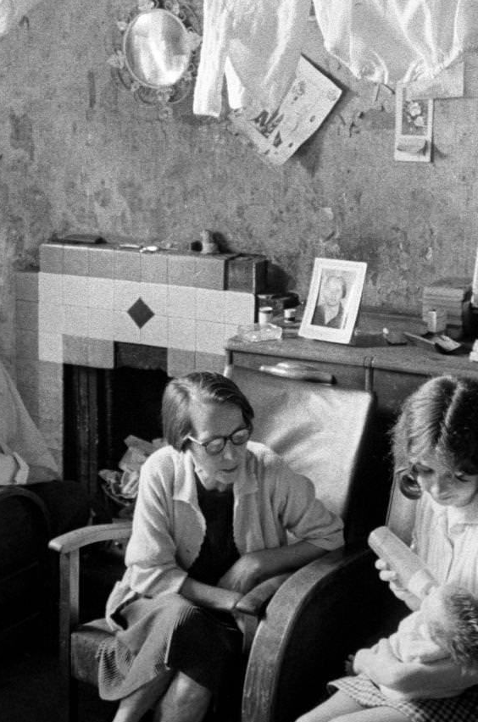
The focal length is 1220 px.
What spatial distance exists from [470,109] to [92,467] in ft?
7.55

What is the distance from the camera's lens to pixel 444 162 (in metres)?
4.69

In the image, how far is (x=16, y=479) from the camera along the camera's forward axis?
434 centimetres

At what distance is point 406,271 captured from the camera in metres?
4.83

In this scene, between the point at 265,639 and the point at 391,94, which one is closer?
the point at 265,639

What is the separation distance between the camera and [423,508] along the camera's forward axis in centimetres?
338

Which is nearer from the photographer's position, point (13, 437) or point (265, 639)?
point (265, 639)

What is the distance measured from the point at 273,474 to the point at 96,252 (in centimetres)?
193

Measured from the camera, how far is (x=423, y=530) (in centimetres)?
337

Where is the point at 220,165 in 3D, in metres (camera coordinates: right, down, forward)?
(-0.08, -0.83, 5.10)

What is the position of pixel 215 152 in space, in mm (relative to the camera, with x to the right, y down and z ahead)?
(-99, -882, 5105)

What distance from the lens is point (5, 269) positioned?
18.5 ft

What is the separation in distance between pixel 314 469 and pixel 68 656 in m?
0.97

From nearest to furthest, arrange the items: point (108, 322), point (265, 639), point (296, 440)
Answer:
point (265, 639)
point (296, 440)
point (108, 322)

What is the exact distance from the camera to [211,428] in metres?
3.51

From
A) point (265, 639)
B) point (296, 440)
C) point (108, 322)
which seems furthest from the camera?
point (108, 322)

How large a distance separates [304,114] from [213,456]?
1885 millimetres

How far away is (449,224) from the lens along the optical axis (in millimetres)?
4721

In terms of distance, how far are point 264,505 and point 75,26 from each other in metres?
2.67

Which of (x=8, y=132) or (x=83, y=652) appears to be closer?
(x=83, y=652)

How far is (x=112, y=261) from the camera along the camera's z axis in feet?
17.2

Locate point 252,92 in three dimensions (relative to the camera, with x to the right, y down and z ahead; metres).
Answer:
(0.04, -0.89, 4.01)

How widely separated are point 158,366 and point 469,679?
2.59 m
